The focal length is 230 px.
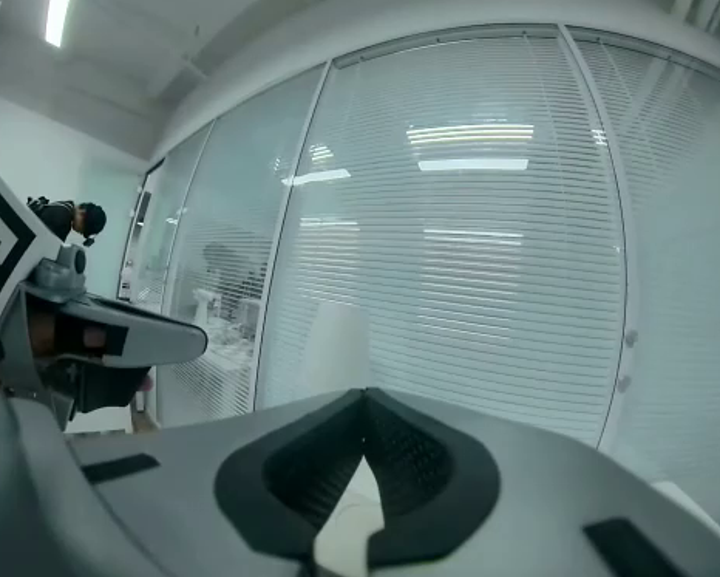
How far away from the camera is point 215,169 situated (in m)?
1.261

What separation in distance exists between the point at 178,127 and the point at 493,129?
316.8 cm

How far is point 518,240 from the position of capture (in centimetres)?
53.8

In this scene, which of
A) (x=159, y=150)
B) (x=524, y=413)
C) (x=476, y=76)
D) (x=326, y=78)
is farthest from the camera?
(x=159, y=150)

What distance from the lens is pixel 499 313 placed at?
1.786ft

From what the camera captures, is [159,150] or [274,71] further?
[159,150]

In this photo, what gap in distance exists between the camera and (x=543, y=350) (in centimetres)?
48.3

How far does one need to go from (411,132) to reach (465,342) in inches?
27.91

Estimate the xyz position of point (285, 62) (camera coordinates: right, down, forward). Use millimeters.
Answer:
(-514, -1512, 1126)

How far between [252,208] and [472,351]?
1064mm

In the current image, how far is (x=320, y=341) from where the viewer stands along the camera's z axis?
463mm

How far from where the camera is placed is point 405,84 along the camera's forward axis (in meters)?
0.738

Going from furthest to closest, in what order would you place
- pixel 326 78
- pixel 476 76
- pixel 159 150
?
pixel 159 150 > pixel 326 78 > pixel 476 76

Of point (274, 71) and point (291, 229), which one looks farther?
point (274, 71)

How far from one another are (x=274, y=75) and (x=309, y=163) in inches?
39.45

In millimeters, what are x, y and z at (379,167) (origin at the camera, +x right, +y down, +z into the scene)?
(67, -419, 745)

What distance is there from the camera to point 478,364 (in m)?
0.554

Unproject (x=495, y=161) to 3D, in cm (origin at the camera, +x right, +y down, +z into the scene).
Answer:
(40.5, -37.2, 57.7)

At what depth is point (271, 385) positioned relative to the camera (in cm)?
85.2

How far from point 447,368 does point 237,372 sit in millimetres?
864

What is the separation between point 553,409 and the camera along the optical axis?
1.463 ft

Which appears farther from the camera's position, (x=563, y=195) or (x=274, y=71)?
(x=274, y=71)

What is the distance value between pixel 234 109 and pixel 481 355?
2104 millimetres
